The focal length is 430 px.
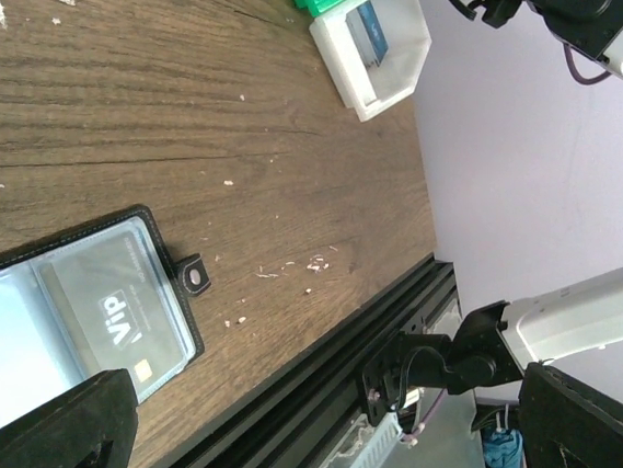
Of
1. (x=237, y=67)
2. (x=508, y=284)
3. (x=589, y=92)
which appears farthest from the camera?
(x=508, y=284)

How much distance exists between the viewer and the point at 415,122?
2.352ft

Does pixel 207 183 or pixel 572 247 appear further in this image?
pixel 572 247

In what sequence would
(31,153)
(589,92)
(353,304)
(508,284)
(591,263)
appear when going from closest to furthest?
(31,153) → (353,304) → (589,92) → (591,263) → (508,284)

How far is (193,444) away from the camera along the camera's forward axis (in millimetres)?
284

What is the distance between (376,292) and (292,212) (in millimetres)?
181

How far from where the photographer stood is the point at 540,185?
68.5 cm

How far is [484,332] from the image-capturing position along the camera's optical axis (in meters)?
0.436

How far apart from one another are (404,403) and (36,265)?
43.8 cm

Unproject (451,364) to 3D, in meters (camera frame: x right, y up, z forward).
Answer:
(0.152, -0.141, 0.457)

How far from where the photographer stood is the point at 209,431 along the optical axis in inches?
11.62

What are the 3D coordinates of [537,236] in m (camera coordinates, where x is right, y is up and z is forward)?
(0.378, -0.004, 0.704)

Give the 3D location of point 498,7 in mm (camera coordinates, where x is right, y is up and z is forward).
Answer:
(156, 188, 349)

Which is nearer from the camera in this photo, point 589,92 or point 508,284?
point 589,92

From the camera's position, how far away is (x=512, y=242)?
72.5cm

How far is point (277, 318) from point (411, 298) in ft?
0.995

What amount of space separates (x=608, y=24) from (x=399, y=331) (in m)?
0.374

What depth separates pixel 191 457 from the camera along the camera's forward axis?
0.919 feet

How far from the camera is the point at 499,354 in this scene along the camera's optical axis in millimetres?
428

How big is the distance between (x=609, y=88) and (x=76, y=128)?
69.9cm

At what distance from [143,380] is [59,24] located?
0.202m

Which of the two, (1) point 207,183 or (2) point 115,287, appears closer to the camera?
(2) point 115,287

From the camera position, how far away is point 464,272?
779 mm
